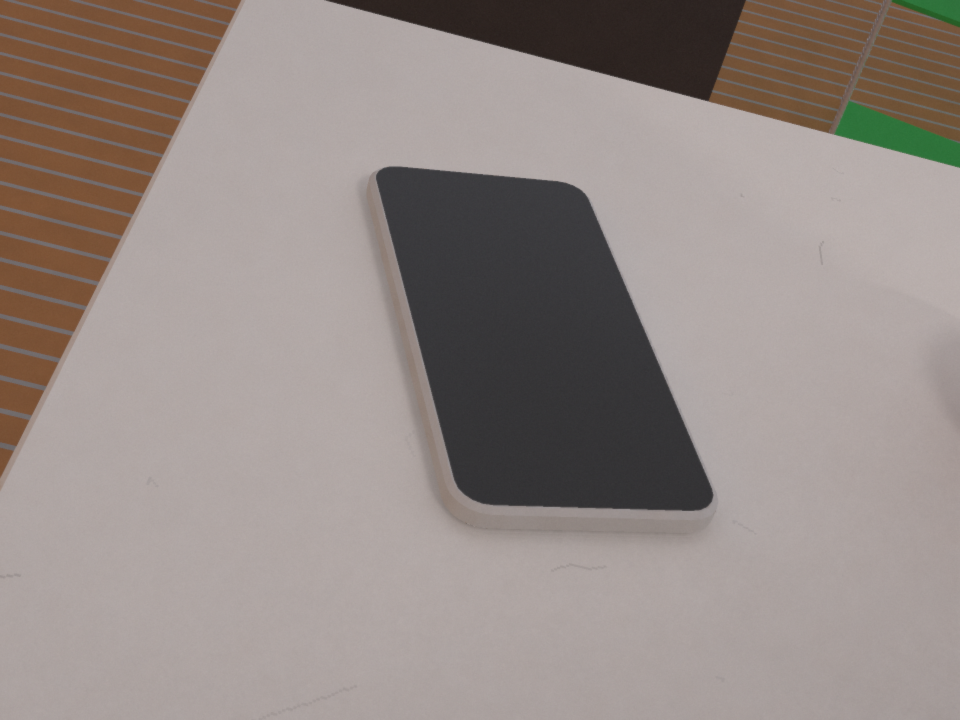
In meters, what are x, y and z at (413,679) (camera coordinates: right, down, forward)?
(-0.016, 0.075, 0.375)

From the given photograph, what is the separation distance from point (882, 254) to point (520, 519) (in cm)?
22.4

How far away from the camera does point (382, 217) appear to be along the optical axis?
50.7 centimetres

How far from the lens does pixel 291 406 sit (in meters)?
0.439

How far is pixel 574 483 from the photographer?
42.9 cm

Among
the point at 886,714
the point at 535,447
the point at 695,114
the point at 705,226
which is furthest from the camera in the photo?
the point at 695,114

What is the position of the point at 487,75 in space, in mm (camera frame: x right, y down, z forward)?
(3, -108, 612)

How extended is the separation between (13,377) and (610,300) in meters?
1.241

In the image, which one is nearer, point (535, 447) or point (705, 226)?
point (535, 447)

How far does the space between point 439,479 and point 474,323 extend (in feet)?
0.214

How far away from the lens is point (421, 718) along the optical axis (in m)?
0.366

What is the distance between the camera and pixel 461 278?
490 mm

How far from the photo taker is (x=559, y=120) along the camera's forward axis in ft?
1.963

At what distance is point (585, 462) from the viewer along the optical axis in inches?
17.20

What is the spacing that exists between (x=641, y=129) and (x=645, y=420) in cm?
18.4

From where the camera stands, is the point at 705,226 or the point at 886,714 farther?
the point at 705,226

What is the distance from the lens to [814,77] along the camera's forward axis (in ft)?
8.608
